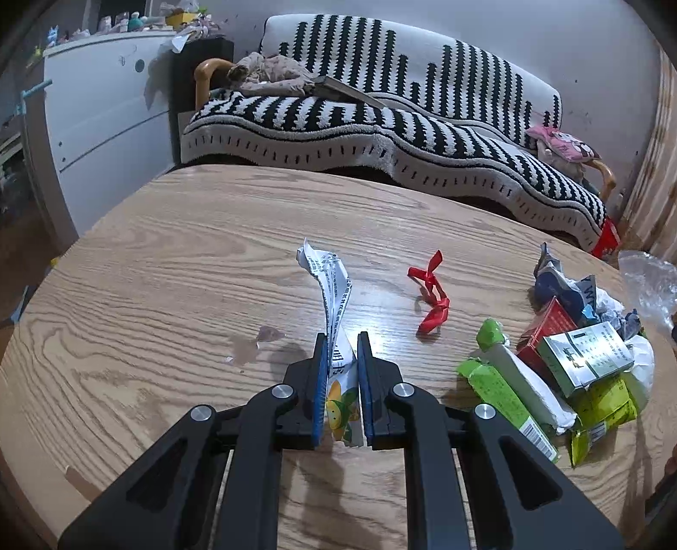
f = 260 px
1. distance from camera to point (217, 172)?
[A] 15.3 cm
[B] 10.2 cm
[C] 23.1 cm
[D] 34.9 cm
[D] 34.9 cm
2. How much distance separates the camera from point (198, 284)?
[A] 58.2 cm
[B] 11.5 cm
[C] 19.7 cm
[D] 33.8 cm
[C] 19.7 cm
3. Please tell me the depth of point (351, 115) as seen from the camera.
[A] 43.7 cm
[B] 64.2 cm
[B] 64.2 cm
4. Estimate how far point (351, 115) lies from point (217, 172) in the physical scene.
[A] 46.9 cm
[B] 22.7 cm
[A] 46.9 cm
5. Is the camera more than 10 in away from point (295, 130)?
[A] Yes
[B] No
[A] Yes
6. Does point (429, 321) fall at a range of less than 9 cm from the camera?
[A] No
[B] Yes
[A] No
